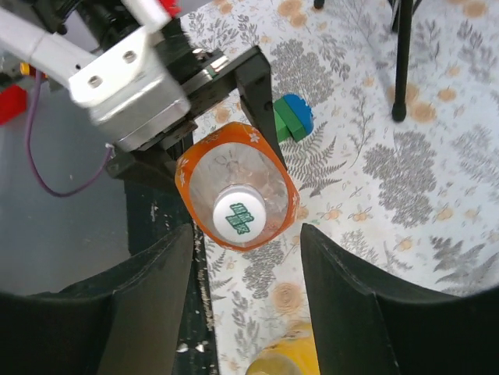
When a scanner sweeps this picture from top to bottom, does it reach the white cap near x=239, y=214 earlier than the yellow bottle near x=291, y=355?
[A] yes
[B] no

A

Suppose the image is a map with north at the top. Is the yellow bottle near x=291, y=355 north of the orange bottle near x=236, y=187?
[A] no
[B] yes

A

